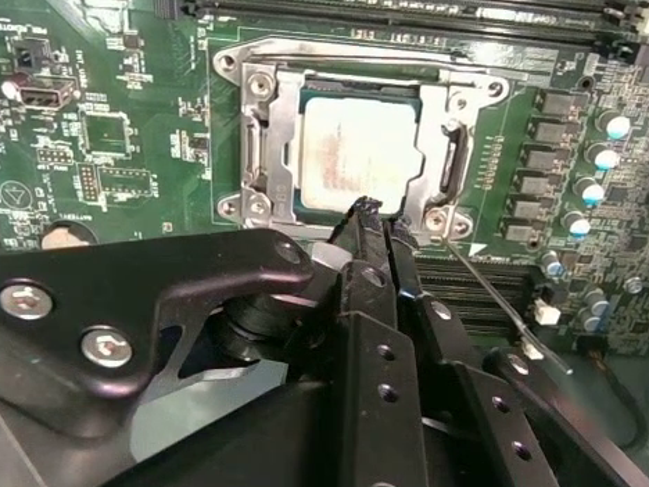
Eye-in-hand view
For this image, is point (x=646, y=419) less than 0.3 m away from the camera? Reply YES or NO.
YES.
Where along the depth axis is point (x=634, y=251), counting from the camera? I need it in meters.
Around 0.228 m.
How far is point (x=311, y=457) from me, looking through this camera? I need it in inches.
Maybe 2.8 in.
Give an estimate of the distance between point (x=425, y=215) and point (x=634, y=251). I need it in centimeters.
Approximately 9.4 cm.
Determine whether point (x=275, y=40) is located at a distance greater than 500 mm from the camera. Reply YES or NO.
NO.
